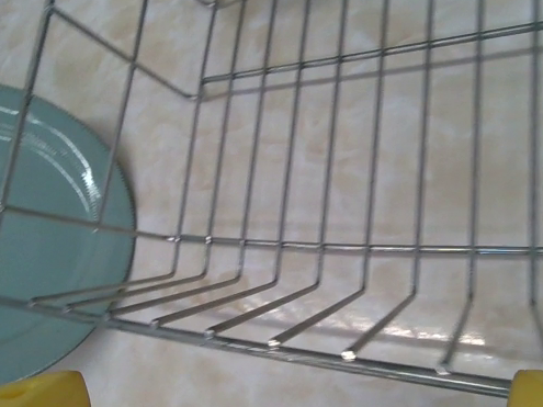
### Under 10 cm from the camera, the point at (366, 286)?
no

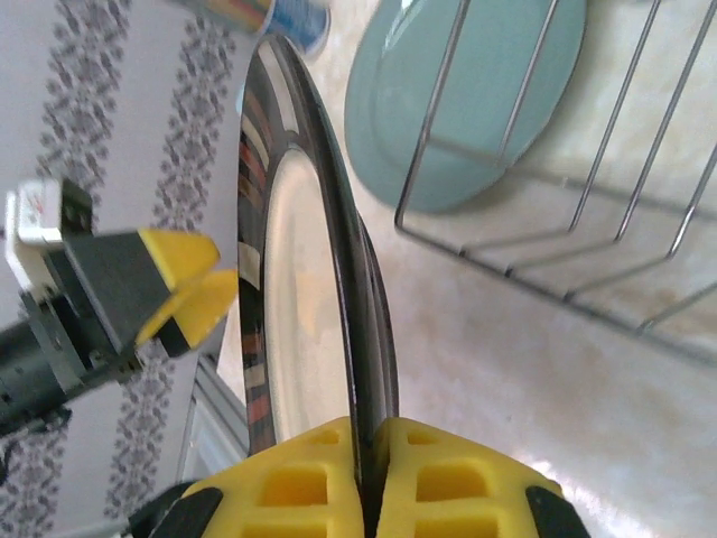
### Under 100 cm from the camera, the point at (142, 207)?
yes

